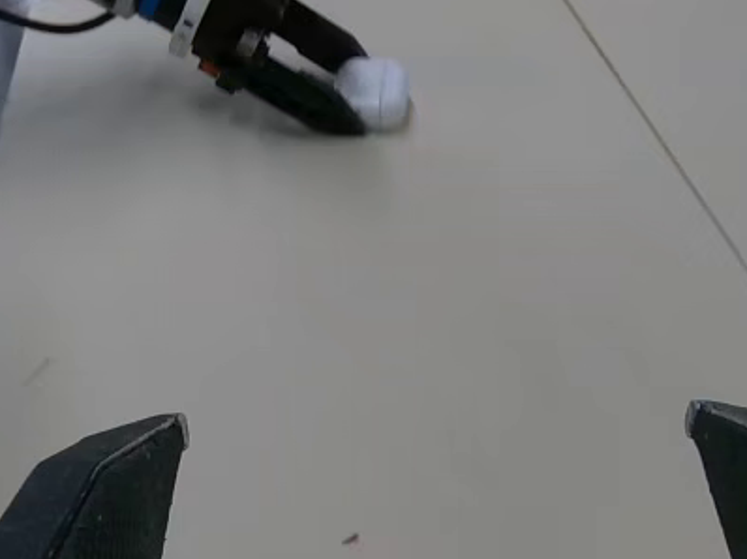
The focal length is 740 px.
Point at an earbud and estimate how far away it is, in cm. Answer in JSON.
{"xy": [372, 85], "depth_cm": 42.0}
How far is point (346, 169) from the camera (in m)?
0.403
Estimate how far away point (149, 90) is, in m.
0.437
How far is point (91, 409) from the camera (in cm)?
30.2
